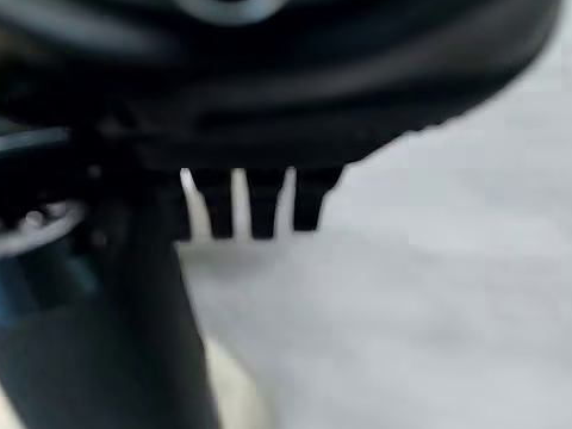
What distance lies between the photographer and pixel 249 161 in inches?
2.72

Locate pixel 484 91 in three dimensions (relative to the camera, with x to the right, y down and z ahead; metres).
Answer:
(0.034, -0.021, 0.067)

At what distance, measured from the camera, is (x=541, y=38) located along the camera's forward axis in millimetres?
75

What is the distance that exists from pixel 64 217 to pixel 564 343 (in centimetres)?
64.8

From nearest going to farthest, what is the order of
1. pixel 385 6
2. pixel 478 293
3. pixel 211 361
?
pixel 385 6
pixel 211 361
pixel 478 293

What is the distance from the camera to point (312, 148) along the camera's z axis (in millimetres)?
68

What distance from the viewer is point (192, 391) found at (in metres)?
0.07

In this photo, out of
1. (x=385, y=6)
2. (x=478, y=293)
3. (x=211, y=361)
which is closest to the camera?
(x=385, y=6)

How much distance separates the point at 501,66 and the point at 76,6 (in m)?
0.07

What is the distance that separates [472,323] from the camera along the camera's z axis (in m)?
0.56

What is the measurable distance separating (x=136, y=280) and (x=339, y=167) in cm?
5.5

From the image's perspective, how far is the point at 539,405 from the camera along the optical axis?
0.49 m

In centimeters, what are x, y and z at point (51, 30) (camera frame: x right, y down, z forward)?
(-2.8, -2.2, 4.3)

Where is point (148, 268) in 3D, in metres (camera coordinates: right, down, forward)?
(-0.025, 0.010, 0.062)

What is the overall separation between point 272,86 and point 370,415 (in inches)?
23.45

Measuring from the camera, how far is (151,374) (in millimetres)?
63

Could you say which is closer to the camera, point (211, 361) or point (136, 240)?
point (136, 240)

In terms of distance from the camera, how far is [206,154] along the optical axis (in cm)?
6.4

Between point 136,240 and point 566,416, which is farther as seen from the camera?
point 566,416

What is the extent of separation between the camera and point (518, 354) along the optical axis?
0.53 metres

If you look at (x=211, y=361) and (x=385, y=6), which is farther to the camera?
(x=211, y=361)

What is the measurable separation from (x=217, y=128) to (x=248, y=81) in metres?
0.01
